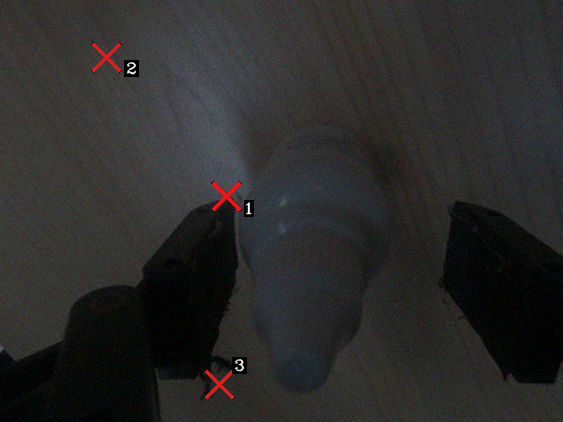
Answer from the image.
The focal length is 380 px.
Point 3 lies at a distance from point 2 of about 0.13 m.
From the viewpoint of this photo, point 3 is 0.16 m away.
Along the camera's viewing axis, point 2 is 0.12 m out.
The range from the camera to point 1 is 0.13 m.
